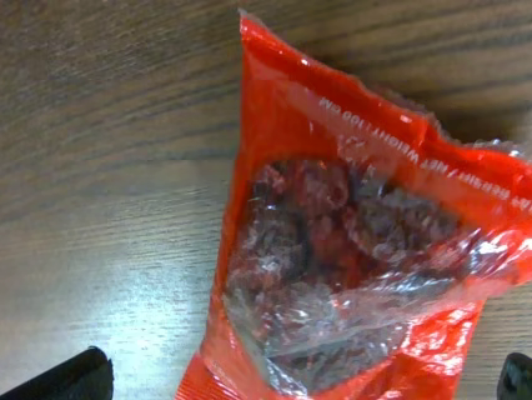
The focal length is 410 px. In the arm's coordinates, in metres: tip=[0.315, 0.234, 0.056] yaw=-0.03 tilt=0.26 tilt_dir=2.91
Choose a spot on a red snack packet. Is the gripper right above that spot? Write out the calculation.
Red snack packet: pixel (391, 223)
Where the gripper would land: (323, 319)
Offset right in the picture ~ 0.016 m
Offset up in the picture ~ 0.030 m
Picture right, in the arm's axes = (cos(yaw), sin(yaw)) = (cos(-0.03), sin(-0.03)) = (1.000, -0.030)
Picture up, in the arm's axes = (-sin(yaw), cos(yaw)) = (0.030, 1.000)
Move = offset right * picture right + offset up * picture up = 0.016 * (1.000, -0.030) + 0.030 * (0.030, 1.000) = (0.017, 0.030) m
New position = tip + move = (0.315, 0.234) + (0.017, 0.030) = (0.332, 0.264) m
Distance to move = sqrt(0.017**2 + 0.030**2) = 0.034 m
Lined up (within 0.02 m)? 0.034 >= 0.02, so no
